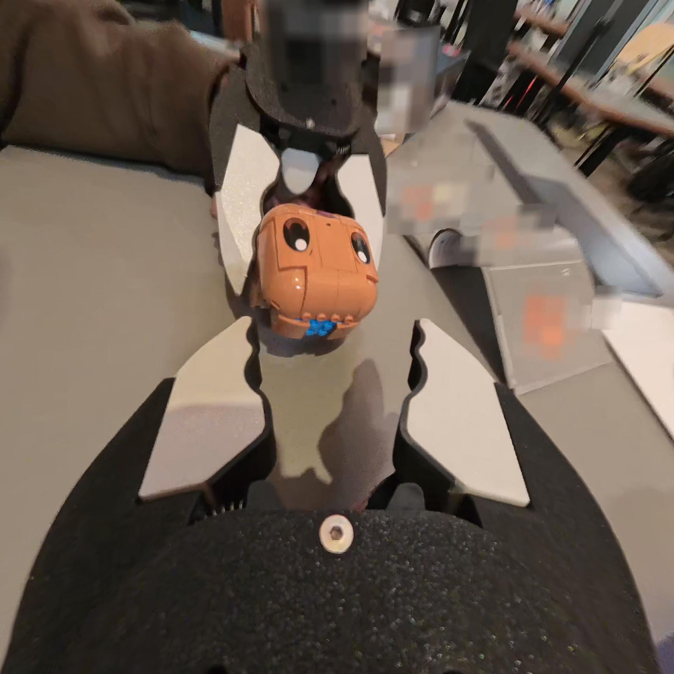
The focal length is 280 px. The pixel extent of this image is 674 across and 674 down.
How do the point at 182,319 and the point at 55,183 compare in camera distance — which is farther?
the point at 55,183

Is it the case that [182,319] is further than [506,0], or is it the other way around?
[506,0]

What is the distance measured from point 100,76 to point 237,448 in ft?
0.981

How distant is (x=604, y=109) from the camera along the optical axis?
5.036ft

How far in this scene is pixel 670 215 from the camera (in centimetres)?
292.3

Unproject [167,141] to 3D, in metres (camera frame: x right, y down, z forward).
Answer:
(-0.141, -0.163, 0.235)

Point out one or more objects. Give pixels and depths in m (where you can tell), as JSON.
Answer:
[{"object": "grey flat carton", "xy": [547, 314]}, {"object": "brown sleeve", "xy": [102, 87], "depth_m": 0.211}]

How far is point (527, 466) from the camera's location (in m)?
0.066

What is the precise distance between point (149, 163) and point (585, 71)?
6.177 ft

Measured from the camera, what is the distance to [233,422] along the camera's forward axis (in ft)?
0.245

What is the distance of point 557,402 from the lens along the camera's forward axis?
21.9cm

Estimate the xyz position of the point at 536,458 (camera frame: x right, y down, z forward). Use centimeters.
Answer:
(4.8, 2.9, 6.8)

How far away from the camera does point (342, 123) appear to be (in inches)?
6.88

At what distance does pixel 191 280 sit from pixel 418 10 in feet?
15.872

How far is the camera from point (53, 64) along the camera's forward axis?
0.203 meters

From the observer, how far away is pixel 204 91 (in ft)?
0.691

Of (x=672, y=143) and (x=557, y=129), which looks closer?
(x=672, y=143)

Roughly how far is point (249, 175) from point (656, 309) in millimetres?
440
